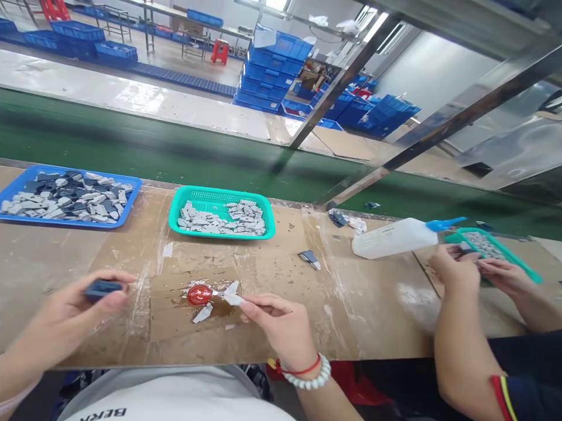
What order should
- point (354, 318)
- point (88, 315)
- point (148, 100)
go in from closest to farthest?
point (88, 315) < point (354, 318) < point (148, 100)

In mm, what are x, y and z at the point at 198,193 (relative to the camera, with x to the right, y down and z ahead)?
(-185, -53, 396)

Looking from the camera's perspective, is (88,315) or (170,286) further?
(170,286)

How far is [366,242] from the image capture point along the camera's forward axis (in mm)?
512

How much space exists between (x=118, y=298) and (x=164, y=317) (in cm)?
15.6

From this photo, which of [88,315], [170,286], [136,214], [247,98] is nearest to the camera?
[88,315]

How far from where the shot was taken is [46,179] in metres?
0.268

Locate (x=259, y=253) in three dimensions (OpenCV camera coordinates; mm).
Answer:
(-47, 123, 405)

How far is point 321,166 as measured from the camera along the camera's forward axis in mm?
846

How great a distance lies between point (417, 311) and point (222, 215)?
0.518 meters

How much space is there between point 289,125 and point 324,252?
0.948 m

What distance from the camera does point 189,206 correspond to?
382 mm

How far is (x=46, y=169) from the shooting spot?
0.912ft

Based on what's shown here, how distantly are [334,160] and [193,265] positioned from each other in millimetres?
845

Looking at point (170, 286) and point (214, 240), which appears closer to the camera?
point (170, 286)

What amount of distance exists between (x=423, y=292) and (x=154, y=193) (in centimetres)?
72.8

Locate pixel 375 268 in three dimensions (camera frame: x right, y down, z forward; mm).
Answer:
(222, 193, 542)

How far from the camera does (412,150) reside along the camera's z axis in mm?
424

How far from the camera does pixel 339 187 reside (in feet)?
1.741

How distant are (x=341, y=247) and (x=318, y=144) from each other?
718 millimetres

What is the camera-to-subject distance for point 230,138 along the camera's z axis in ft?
2.334

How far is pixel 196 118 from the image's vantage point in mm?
697

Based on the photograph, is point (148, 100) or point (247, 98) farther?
point (247, 98)
